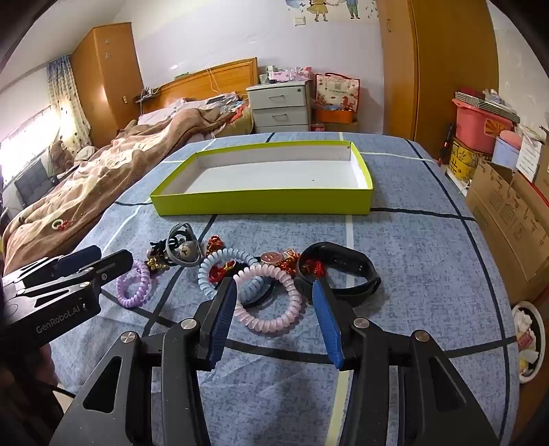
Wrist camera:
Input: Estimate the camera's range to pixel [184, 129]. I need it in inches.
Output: ~31.6 in.
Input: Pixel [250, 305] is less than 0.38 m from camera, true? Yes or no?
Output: Yes.
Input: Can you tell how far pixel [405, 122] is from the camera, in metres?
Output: ~0.892 m.
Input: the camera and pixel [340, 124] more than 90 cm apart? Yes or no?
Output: Yes.
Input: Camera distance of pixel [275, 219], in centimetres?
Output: ~22.9 cm.
